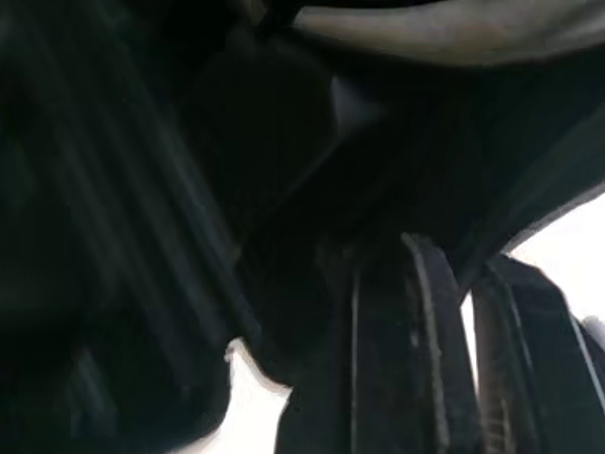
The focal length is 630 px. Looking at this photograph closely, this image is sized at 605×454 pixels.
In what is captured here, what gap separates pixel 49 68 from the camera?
144 mm

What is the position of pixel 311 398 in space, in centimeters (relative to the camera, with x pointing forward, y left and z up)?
(6.4, -0.1, -1.8)

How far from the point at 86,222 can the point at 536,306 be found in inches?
3.83

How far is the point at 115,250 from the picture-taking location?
0.431 ft

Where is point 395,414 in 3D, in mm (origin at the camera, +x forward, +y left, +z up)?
(59, -9, -18)

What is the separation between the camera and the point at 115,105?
0.14 meters

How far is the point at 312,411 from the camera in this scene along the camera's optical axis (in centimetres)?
6.2

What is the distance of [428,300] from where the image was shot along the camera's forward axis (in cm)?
7.1

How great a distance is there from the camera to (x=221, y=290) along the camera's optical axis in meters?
0.13

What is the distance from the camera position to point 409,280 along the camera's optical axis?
0.08 metres

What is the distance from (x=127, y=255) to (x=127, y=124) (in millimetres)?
27

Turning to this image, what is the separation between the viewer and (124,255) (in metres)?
0.13

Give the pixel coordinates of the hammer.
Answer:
(509, 18)

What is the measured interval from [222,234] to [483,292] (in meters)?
0.07
